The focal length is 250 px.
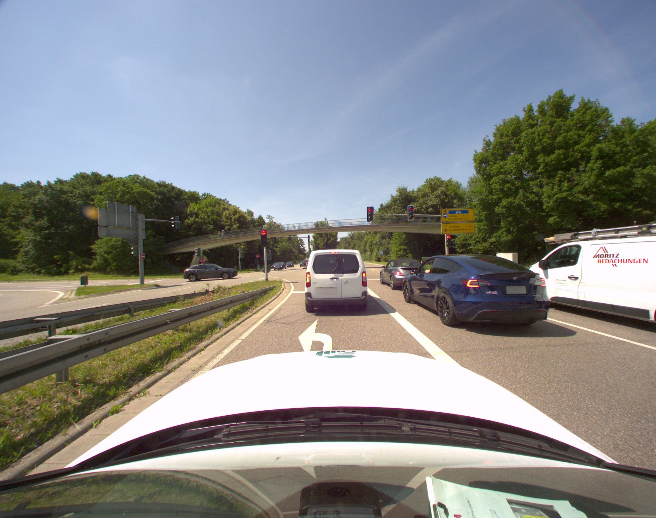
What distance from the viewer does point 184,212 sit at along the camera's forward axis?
51694mm

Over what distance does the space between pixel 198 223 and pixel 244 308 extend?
168 feet

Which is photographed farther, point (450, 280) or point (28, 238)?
point (28, 238)

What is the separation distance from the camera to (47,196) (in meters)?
44.8

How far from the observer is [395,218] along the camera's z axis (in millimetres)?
37889

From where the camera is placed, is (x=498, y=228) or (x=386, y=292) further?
(x=498, y=228)

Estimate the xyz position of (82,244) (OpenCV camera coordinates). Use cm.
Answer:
(-4805, -242, 4724)

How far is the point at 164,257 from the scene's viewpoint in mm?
52900

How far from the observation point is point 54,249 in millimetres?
45139

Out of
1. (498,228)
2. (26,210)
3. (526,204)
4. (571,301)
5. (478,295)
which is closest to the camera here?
(478,295)

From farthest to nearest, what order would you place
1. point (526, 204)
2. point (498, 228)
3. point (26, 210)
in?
point (26, 210), point (498, 228), point (526, 204)

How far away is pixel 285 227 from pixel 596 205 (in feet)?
121

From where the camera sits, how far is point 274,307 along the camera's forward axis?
780 cm

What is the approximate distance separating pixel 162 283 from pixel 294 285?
1733 centimetres

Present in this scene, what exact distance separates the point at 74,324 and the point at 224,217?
189 feet

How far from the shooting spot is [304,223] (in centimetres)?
3874

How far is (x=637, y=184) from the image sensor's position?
1578 centimetres

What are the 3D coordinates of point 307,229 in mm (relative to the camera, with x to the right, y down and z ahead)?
(-3863, -4335, 38487)

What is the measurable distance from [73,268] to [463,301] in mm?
63445

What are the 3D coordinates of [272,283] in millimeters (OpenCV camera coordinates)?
(-3511, 1515, 14346)

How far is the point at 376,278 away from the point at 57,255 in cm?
6063

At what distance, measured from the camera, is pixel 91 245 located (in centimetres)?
4901

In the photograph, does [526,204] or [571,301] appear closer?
[571,301]
